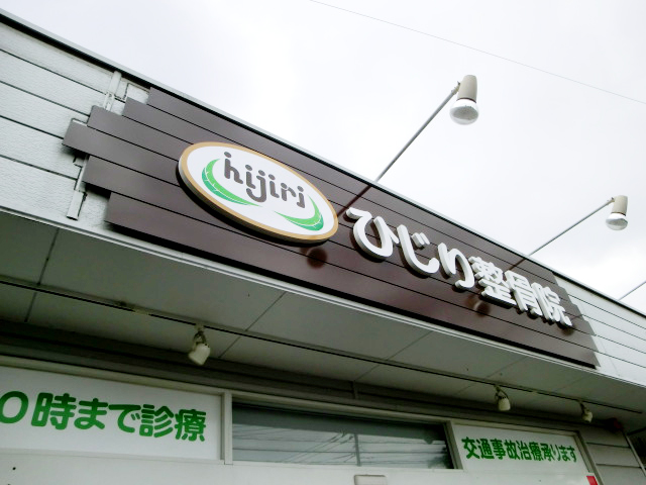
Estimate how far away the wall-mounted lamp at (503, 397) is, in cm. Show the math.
Edges: (498, 386), (501, 412)
Real size ≈ 18.6 cm
Apparent size = √((501 − 498)² + (412 − 386)²) = 26 px
Focal length ≈ 450 px
Depth = focal length × real size / apparent size = 450 × 18.6 / 26 = 321.9 cm
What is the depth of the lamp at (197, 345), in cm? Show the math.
Edges: (203, 328), (193, 363)
Real size ≈ 16.6 cm
Apparent size = √((203 − 193)² + (363 − 328)²) = 36 px
Depth = focal length × real size / apparent size = 450 × 16.6 / 36 = 207.5 cm
